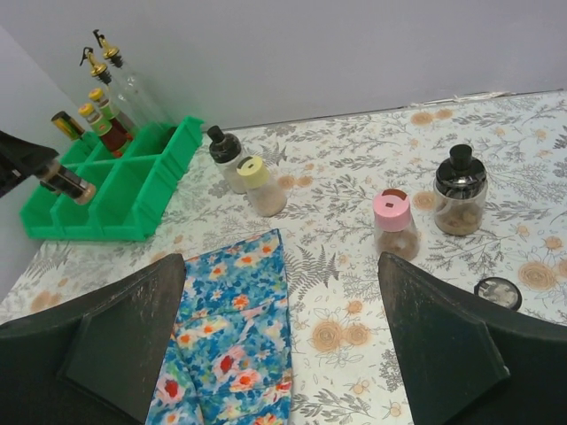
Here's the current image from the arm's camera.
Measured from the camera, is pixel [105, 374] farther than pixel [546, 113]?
No
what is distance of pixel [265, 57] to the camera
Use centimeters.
70.6 cm
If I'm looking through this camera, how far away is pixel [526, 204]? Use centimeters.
49.6 cm
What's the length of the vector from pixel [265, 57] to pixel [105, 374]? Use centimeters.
72.2 cm
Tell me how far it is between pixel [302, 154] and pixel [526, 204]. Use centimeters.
39.7 cm
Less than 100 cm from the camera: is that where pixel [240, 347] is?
Yes
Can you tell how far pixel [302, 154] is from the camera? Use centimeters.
71.7 cm
